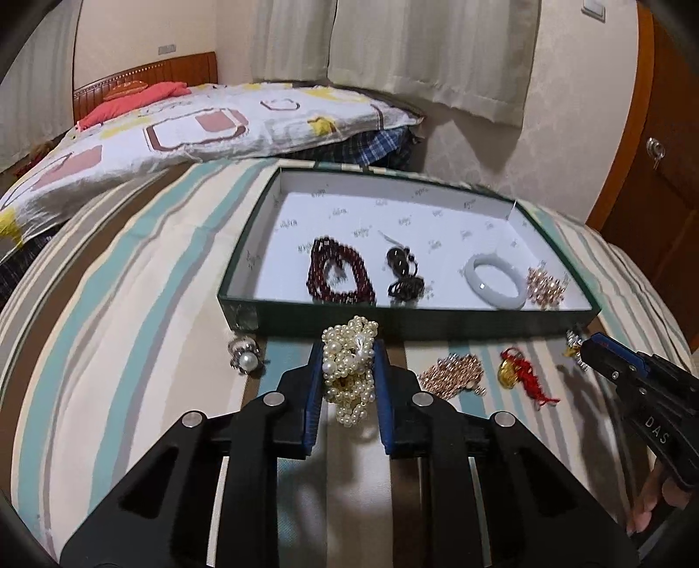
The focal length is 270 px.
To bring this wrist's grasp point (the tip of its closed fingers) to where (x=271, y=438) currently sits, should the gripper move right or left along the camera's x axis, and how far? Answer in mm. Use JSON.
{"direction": "left", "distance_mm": 21}

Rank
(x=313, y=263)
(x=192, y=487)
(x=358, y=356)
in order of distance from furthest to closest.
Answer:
1. (x=313, y=263)
2. (x=358, y=356)
3. (x=192, y=487)

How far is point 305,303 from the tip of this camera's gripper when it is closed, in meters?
0.04

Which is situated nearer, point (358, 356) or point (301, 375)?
point (301, 375)

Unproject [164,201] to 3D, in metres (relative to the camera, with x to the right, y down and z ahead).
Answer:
(-0.243, -0.106, 0.281)

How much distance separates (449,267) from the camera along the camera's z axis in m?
0.24

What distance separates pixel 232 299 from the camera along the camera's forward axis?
5.56 inches

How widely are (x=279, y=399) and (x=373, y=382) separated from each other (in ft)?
0.16

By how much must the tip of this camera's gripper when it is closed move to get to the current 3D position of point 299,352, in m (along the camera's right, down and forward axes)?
(-0.031, 0.009, 0.031)

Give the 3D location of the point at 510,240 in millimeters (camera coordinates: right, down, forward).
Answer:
(206, -53, 301)

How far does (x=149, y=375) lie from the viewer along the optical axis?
129 mm

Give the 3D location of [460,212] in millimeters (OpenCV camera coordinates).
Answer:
(148, -94, 332)

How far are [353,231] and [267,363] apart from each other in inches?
6.21

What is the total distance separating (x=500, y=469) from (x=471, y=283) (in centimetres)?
19.4

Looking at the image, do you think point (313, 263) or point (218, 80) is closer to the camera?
point (313, 263)

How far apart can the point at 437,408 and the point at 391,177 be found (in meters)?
0.29

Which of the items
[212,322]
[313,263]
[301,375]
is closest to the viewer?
[301,375]

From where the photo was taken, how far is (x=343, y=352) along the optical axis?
11.3cm

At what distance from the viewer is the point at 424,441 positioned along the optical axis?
60 millimetres

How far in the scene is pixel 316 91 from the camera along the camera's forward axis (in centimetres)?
84.7

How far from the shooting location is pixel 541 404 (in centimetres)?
14.3

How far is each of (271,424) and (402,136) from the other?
37.04 inches

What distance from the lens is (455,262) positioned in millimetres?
249

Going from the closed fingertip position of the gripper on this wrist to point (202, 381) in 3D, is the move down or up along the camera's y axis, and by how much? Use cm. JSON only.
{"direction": "down", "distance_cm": 2.4}

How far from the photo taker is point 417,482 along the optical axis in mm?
110

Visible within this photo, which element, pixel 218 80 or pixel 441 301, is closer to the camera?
pixel 441 301

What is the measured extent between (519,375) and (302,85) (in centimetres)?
143.4
